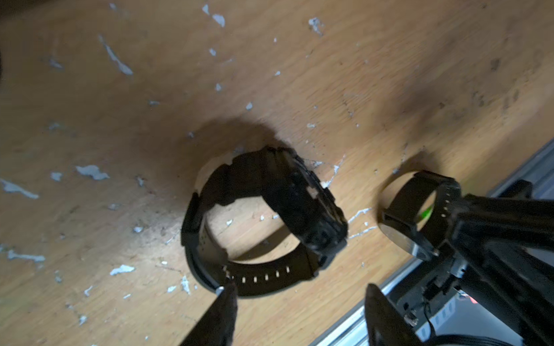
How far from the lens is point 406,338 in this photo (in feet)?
0.23

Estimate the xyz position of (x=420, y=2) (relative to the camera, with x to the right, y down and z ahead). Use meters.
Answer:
(0.084, -0.093, 0.122)

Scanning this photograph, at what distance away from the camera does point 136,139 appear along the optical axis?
4.07 inches

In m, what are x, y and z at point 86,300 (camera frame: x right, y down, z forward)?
(-0.094, 0.060, 0.121)

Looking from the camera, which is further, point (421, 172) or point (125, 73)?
point (421, 172)

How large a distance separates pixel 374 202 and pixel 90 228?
167 millimetres

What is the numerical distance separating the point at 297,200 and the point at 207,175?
5.5 centimetres

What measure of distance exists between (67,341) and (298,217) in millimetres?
138

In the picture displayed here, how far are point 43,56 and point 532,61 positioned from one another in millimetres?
316

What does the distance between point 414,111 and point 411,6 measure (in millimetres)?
60

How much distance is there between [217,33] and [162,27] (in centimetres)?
2.1

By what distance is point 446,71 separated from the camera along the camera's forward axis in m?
0.14

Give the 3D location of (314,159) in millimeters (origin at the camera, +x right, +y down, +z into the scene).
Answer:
(24, -8, 136)

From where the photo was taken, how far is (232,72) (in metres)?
0.11

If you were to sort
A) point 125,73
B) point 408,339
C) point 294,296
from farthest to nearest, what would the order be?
point 294,296
point 125,73
point 408,339

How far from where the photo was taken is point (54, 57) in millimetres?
87

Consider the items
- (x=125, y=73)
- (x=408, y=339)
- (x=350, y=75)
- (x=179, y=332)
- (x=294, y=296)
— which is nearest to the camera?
(x=408, y=339)

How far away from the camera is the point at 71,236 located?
0.11 meters

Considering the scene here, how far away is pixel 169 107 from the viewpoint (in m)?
0.10

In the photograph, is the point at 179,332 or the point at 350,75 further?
the point at 179,332

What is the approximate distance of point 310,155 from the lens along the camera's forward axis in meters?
0.13

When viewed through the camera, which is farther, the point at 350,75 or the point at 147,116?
the point at 350,75

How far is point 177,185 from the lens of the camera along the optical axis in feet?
0.38
